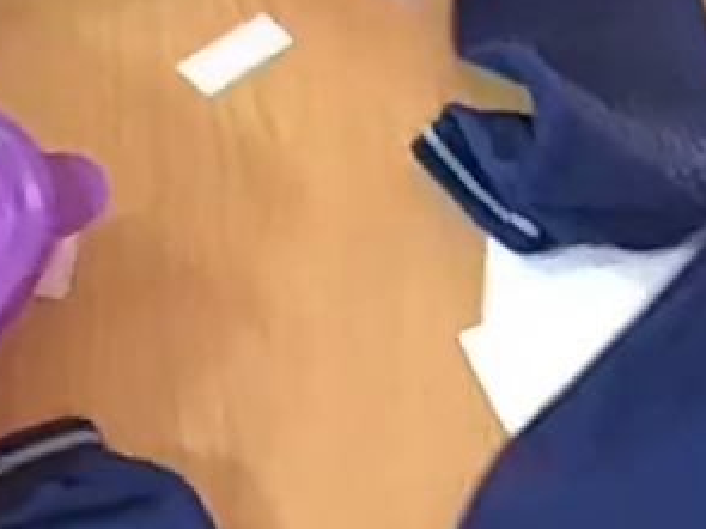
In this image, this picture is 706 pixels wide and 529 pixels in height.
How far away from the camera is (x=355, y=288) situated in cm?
46.9

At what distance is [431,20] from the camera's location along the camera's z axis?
20.52 inches

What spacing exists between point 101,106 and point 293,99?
2.29 inches

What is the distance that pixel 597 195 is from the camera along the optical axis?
45.9 cm

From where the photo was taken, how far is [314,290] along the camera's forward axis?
0.468m

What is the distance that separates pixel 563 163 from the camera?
45.7 cm

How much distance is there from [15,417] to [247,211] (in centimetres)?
8.8

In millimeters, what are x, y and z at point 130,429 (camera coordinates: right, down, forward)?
(-59, 44, 447)

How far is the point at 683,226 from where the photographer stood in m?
0.471

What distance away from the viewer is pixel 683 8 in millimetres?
514

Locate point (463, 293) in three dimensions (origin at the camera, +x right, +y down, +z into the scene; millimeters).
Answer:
(32, 8, 472)

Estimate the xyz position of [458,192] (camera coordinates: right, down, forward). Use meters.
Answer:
(0.031, -0.021, 0.482)

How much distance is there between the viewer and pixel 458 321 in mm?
468

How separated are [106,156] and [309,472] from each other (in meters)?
0.118

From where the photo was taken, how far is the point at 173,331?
0.461 m
